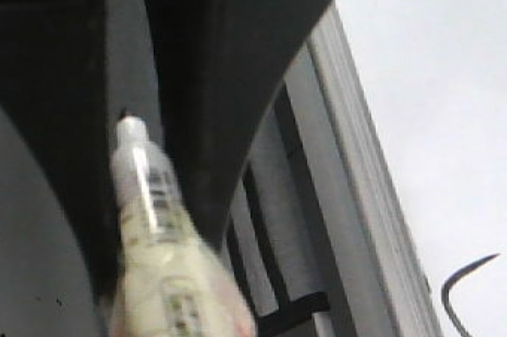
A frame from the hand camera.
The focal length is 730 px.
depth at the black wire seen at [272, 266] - 480 millimeters
